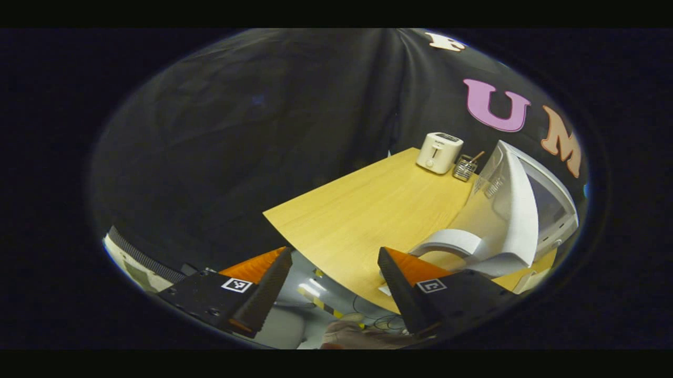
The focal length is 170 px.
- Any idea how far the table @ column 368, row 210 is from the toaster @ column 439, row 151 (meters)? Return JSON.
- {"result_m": 0.361}
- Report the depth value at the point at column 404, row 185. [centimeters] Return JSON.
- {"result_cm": 48.5}
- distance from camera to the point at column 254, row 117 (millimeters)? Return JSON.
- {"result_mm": 399}
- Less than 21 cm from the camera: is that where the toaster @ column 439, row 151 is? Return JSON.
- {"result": false}
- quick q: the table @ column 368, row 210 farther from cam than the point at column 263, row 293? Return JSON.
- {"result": true}
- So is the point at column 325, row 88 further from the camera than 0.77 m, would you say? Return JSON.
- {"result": false}
